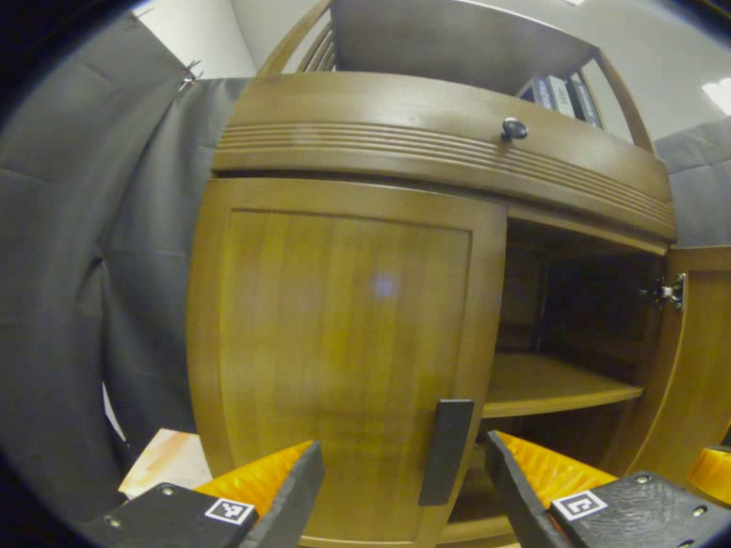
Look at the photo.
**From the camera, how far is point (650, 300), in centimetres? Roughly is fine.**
That's 28 cm.

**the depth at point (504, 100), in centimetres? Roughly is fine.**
26 cm from the camera.

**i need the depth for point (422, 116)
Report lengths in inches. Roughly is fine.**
Somewhere near 10 in.

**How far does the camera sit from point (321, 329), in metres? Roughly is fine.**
It's about 0.23 m away.

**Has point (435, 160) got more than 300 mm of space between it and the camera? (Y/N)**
N

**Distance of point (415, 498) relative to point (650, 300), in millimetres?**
Straight line: 428 mm.

